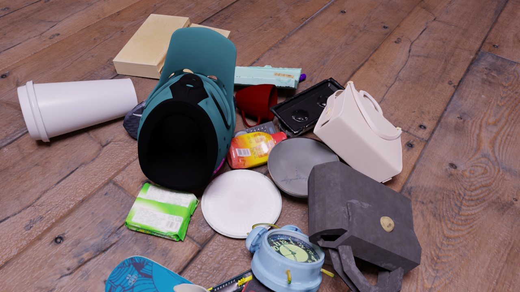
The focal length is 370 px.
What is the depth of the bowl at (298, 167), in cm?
75.8
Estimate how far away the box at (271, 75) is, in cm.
95.2
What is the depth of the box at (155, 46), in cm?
103.9
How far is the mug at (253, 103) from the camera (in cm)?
87.3
